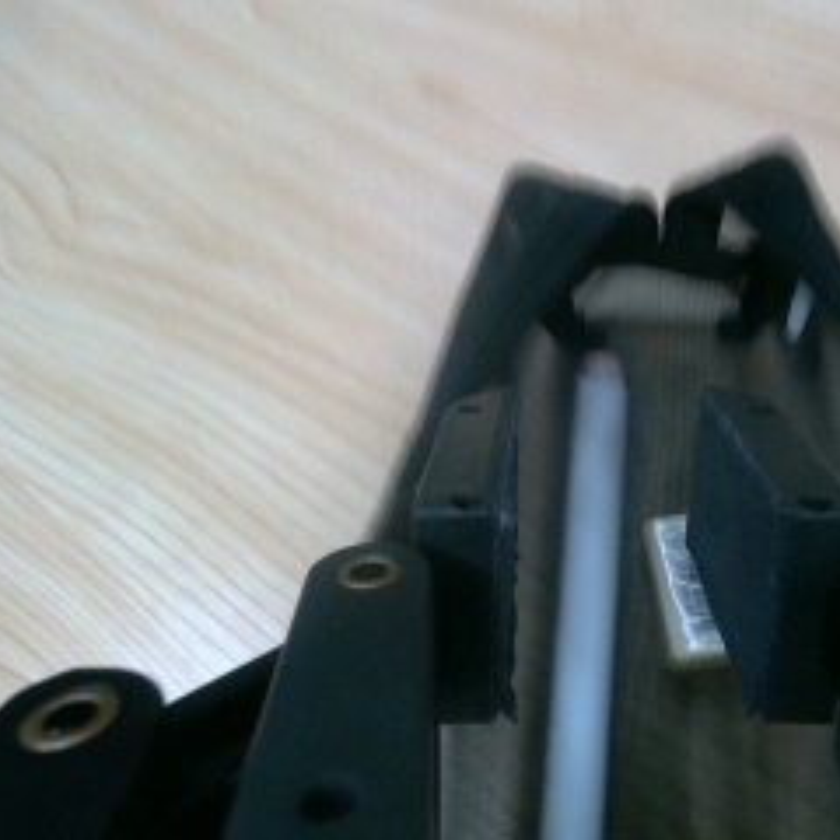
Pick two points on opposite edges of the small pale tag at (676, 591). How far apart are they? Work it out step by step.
Real span ≈ 3.5 cm
Endpoints: (654, 518), (700, 666)
Span in the image = √((700 - 654)² + (666 - 518)²) = 155 px
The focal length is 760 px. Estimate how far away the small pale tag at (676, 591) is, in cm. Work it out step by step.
Distance from the camera = focal length · real span / span in the image = 760 · 3.5 / 155 = 17.2 cm
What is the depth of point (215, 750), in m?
0.063
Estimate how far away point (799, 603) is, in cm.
7.5
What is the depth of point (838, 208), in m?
0.217
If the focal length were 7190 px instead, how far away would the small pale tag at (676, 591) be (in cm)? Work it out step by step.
Distance from the camera = focal length · real span / span in the image = 7190 · 3.5 / 155 = 162.4 cm
